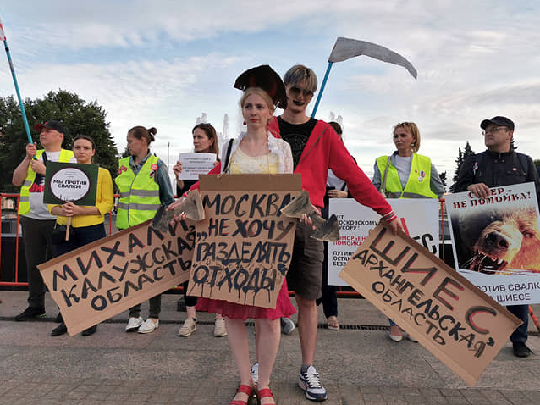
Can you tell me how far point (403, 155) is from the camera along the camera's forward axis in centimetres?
489

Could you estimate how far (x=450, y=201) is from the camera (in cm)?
443

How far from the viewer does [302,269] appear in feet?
9.84

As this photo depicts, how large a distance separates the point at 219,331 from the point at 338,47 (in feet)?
9.67

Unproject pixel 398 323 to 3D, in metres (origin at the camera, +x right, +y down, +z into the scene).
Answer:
(0.86, 0.81, 3.00)

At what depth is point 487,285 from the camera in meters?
4.30

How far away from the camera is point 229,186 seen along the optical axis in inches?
111

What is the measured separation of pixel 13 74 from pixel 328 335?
4.32m

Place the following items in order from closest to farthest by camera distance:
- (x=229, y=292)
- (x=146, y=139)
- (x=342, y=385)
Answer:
1. (x=229, y=292)
2. (x=342, y=385)
3. (x=146, y=139)

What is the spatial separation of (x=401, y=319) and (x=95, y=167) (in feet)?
10.7

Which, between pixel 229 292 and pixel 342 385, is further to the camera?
pixel 342 385

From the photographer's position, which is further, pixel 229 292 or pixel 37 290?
pixel 37 290

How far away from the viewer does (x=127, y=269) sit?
324cm

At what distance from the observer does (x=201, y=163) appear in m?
4.95

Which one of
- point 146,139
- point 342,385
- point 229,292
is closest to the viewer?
point 229,292

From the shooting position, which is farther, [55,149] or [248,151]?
[55,149]

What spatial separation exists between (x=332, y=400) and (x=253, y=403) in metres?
0.54

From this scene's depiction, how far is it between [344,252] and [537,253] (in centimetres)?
194

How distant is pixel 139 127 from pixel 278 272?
9.47 ft

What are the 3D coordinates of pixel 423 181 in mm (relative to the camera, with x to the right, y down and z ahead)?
(1666, -226, 4873)

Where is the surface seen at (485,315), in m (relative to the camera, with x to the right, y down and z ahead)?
(1.41, 0.74, 2.94)

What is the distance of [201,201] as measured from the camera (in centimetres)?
286

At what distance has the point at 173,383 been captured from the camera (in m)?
3.35
